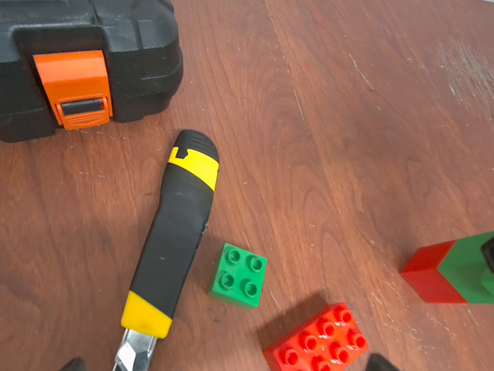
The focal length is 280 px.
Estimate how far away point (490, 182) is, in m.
0.317
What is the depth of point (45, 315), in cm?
16.6
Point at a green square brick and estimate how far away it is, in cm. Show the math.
Location: (236, 285)
Edge pixels: (216, 269), (262, 284)
Size in pixels = sqrt((262 - 216)^2 + (284 - 269)^2) = 48 px
Physical size ≈ 3.2 cm
Distance = focal length * physical size / size in pixels = 280 * 3.2 / 48 = 18.7 cm
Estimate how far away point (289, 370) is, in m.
0.174
